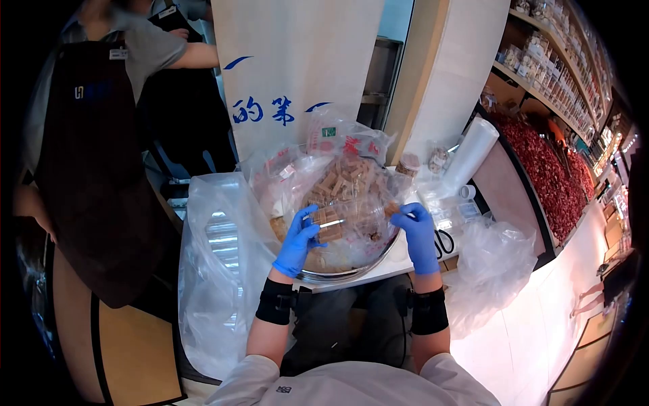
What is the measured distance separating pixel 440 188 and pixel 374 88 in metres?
0.495

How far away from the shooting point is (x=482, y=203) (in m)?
0.647

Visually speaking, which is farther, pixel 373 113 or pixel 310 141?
pixel 373 113

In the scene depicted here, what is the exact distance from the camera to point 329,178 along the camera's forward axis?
58.9 centimetres

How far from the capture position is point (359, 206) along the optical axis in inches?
21.83

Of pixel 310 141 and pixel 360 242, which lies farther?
pixel 310 141

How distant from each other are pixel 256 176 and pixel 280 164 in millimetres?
107

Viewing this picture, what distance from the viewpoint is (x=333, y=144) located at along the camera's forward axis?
0.686m

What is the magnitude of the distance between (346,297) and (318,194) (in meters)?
0.313

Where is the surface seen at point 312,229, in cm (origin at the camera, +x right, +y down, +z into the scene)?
(-3.0, 5.5, 40.2)

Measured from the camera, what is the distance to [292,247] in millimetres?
414

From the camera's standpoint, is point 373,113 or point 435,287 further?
point 373,113

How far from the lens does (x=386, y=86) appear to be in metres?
0.719

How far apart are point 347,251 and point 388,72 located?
67.8 centimetres

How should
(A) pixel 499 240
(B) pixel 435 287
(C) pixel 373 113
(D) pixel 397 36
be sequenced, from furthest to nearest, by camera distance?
(C) pixel 373 113 → (D) pixel 397 36 → (A) pixel 499 240 → (B) pixel 435 287

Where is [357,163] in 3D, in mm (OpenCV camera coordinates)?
(86, -112, 606)

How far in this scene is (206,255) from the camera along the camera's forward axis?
0.392 m

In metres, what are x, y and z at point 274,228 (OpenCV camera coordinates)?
(-0.161, 0.081, 0.600)

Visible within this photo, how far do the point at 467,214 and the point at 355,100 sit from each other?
0.601 meters

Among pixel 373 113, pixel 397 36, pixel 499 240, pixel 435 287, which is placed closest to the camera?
pixel 435 287

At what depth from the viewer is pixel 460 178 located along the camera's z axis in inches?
27.60

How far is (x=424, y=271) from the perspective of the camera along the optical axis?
1.147 feet

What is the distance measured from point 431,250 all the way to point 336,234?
0.651 ft
